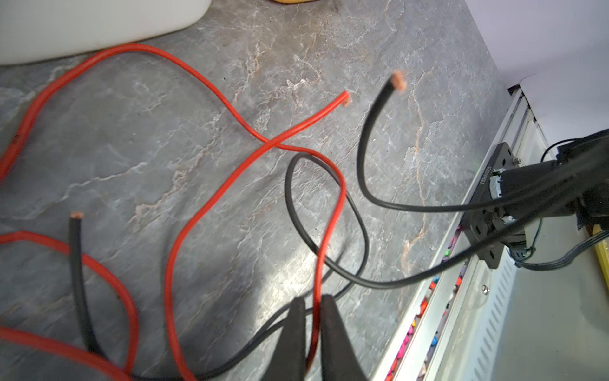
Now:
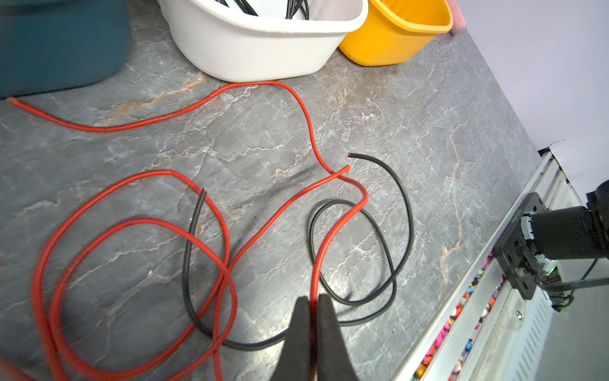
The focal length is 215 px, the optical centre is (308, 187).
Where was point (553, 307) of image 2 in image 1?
[516, 264]
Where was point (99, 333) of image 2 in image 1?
out of view
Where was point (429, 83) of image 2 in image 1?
[385, 20]
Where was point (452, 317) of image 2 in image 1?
[417, 316]
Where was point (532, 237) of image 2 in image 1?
[500, 198]
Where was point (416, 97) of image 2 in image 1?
[368, 44]
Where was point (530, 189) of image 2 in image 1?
[499, 138]
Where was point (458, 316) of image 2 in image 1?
[423, 313]
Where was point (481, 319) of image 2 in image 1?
[447, 305]
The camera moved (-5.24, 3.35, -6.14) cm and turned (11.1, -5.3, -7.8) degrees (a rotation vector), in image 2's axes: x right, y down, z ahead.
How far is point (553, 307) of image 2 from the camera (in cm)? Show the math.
In image 1: (516, 264)
Lens distortion: small, but non-square pixels can throw off triangulation
Depth by eye ≈ 30.4 cm
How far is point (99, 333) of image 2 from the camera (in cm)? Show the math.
In image 1: out of view, so can't triangulate
Depth by eye ≈ 10.7 cm
